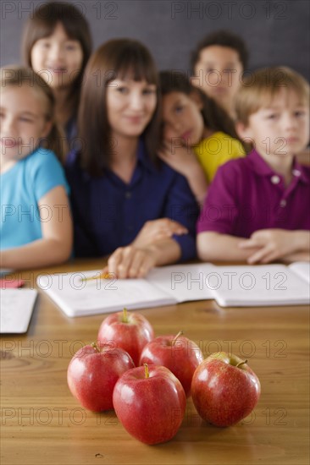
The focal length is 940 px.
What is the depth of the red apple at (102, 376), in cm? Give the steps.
Edge pixels: (120, 348), (88, 409)
Physical size ≈ 8.2 cm
Apparent size = √((120 − 88)² + (409 − 348)²) = 69 px
Depth = focal length × physical size / apparent size = 940 × 8.2 / 69 = 111.7 cm
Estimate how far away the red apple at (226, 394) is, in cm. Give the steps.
Edge pixels: (225, 352), (225, 427)
Physical size ≈ 8.6 cm
Apparent size = 427 − 352 = 75 px
Depth = focal length × physical size / apparent size = 940 × 8.6 / 75 = 107.8 cm
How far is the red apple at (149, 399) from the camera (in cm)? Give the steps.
Edge pixels: (149, 364), (149, 445)
Physical size ≈ 9.0 cm
Apparent size = 445 − 364 = 81 px
Depth = focal length × physical size / apparent size = 940 × 9.0 / 81 = 104.4 cm
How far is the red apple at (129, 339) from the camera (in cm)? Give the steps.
Edge pixels: (104, 319), (146, 345)
Physical size ≈ 6.3 cm
Apparent size = √((146 − 104)² + (345 − 319)²) = 49 px
Depth = focal length × physical size / apparent size = 940 × 6.3 / 49 = 120.9 cm
